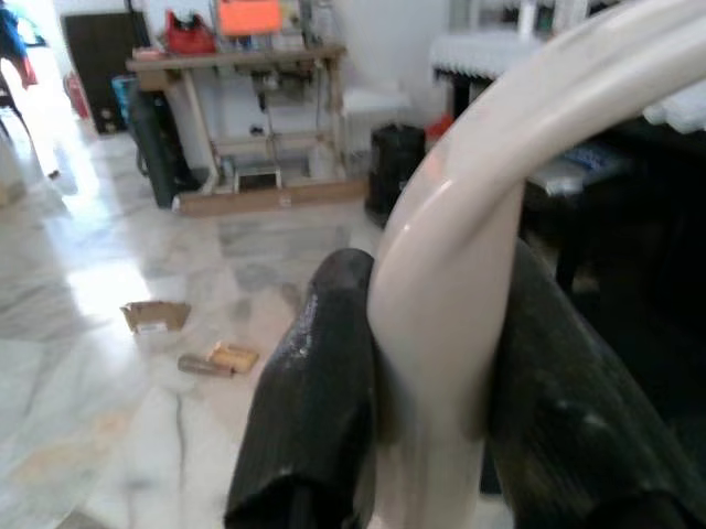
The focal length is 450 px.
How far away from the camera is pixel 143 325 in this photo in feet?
4.419

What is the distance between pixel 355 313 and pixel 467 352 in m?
0.017

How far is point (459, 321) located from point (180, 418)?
1.154 metres

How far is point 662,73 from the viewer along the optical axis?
0.184ft

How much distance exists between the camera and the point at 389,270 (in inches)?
2.38

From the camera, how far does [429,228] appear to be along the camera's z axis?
0.190 feet

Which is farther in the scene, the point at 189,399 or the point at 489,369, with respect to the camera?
the point at 189,399

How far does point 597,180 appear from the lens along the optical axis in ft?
3.182

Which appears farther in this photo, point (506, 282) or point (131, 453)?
point (131, 453)

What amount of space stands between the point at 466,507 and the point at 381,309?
5.6 centimetres

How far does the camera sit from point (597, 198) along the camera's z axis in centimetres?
95.2

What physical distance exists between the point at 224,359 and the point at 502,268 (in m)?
1.247

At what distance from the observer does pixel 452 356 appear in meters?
0.063

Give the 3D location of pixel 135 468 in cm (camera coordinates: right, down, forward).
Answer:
(-46.9, 45.7, 95.6)

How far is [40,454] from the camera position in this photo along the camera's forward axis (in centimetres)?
100.0

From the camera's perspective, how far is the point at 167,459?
969mm

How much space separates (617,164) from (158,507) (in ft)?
3.970

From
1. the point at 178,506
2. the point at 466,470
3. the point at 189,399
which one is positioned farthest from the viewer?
the point at 189,399

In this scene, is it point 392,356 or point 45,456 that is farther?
point 45,456

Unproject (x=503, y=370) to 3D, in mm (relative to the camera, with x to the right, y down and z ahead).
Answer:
(21, 16, 63)

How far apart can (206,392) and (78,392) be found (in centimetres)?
34.3

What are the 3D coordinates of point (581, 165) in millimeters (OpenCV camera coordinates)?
(540, -214, 1053)

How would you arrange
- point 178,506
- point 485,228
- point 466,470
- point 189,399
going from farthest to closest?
point 189,399
point 178,506
point 466,470
point 485,228
